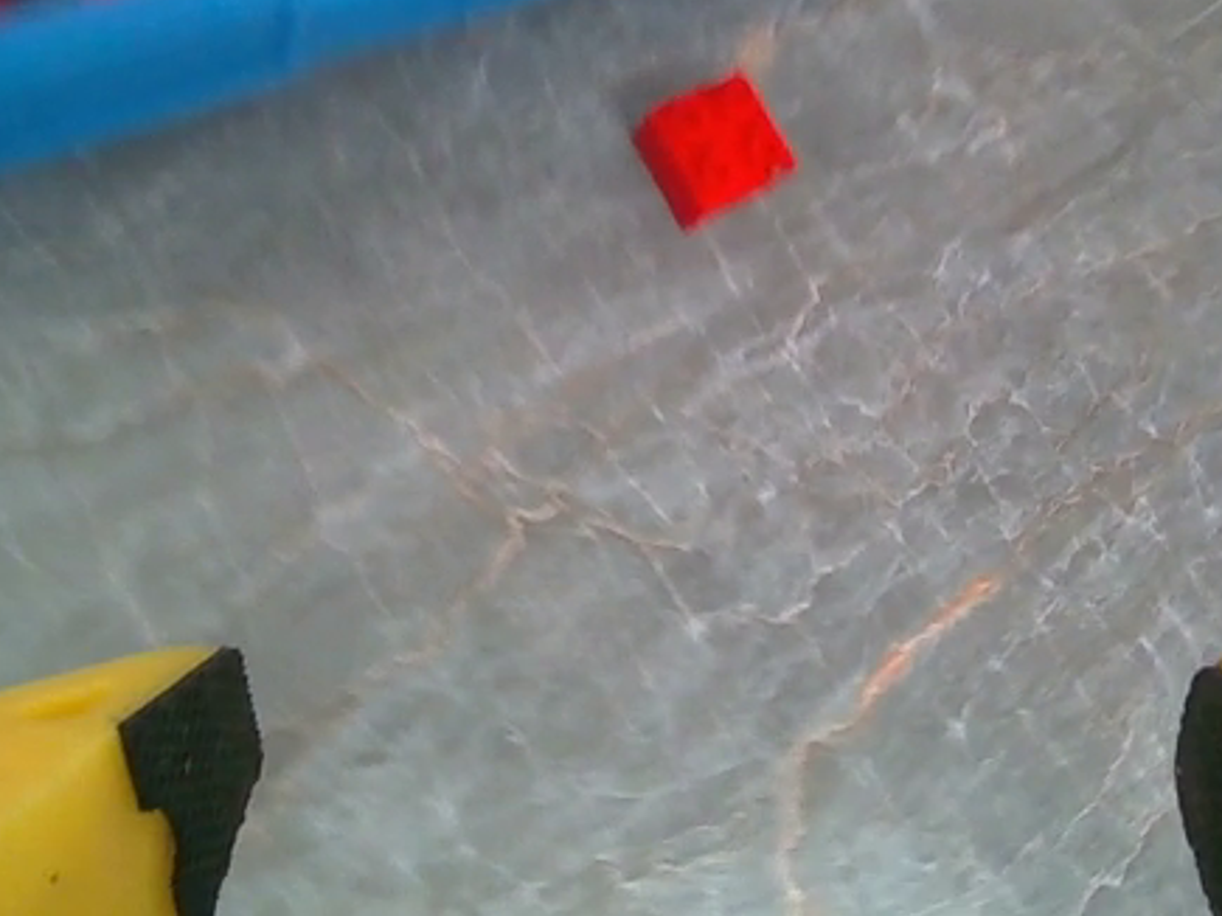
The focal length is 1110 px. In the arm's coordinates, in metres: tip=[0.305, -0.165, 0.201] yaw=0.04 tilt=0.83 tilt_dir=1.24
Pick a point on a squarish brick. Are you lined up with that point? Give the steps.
Squarish brick: at (714, 153)
Where the gripper would land if it went straight down: (442, 671)
Error right in the picture ~ 0.061 m
Error up in the picture ~ 0.131 m
Picture right, in the arm's axes = (cos(yaw), sin(yaw)) = (cos(0.04), sin(0.04)) = (0.999, 0.040)
Picture up, in the arm's axes = (-sin(yaw), cos(yaw)) = (-0.040, 0.999)
Move = error right * picture right + error up * picture up = 0.061 * (0.999, 0.040) + 0.131 * (-0.040, 0.999) = (0.056, 0.133) m
Goal = tip + move = (0.305, -0.165) + (0.056, 0.133) = (0.361, -0.032) m
Length of the move = sqrt(0.056**2 + 0.133**2) = 0.144 m
Lined up (within 0.02 m)? 0.144 >= 0.02, so no
